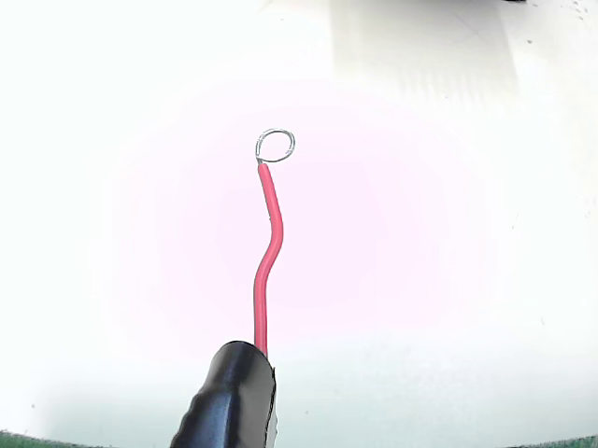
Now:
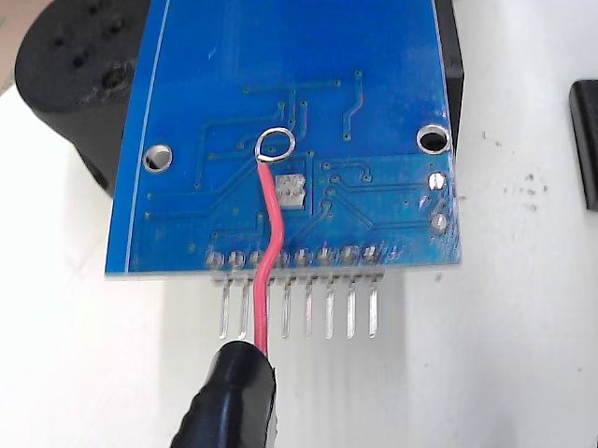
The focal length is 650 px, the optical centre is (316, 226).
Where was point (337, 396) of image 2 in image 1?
[479, 103]
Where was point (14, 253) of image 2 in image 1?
[194, 13]
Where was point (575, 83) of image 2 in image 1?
out of view
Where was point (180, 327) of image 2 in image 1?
[357, 57]
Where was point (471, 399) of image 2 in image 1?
[565, 116]
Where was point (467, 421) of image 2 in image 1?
[565, 128]
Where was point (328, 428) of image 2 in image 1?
[475, 123]
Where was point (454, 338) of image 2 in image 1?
[548, 80]
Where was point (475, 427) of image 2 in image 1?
[571, 133]
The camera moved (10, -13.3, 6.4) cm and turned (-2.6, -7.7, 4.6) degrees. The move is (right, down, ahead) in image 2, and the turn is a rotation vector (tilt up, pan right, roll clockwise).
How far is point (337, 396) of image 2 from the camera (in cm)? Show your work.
In image 1: (479, 103)
Lens distortion: too large to triangulate
Depth by eye ≈ 20.6 cm
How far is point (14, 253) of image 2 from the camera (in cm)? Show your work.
In image 1: (194, 13)
Lens distortion: too large to triangulate
Depth by eye ≈ 25.0 cm
